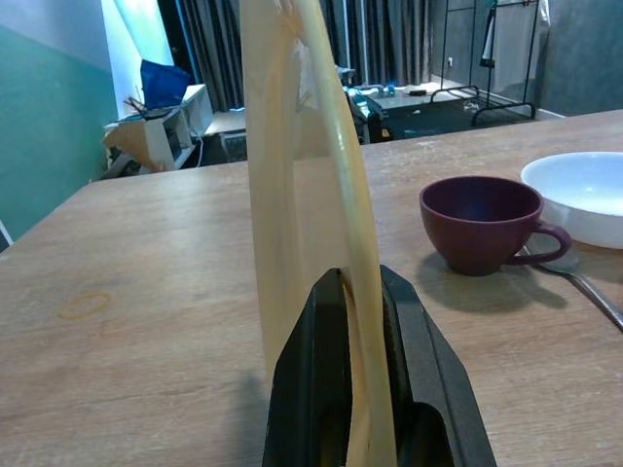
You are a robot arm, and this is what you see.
- Say whether point (553, 203) is located less than 15 centimetres from the camera that shot this. Return JSON.
- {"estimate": false}
- What's the spatial distance between point (128, 439) and point (508, 132)? Measure in cm. Return JSON.
- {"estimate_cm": 67.6}
- Distance from point (458, 153) to point (553, 203)? Measure in cm. Return JSON.
- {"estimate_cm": 28.8}
- How much is the distance from point (330, 152) to point (580, 251)? Measure in cm. Return JSON.
- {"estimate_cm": 35.5}
- Checking: how far is point (128, 439) from my camera right now? Measure in cm. Return JSON.
- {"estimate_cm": 23.4}
